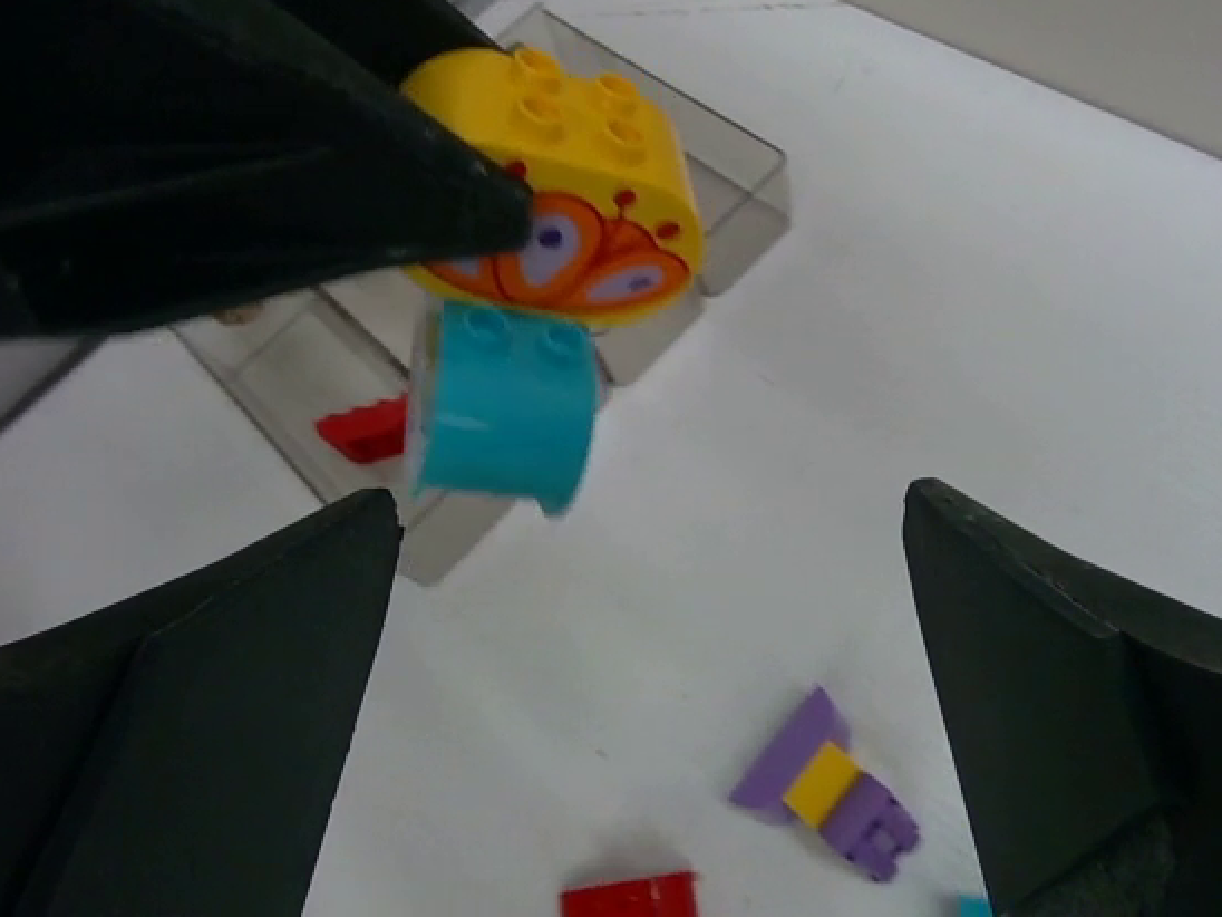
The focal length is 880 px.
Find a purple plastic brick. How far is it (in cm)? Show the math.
Pixel: (817, 726)
Edge pixels: (756, 812), (835, 710)
Apparent size = sqrt((835 - 756)^2 + (812 - 710)^2) = 129 px
Real size: about 5.5 cm
Depth = focal length * real size / apparent size = 880 * 5.5 / 129 = 37.5 cm
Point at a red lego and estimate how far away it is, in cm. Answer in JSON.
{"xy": [366, 436], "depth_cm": 50.0}
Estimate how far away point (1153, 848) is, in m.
0.07
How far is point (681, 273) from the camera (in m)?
0.18
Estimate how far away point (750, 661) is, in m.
0.43
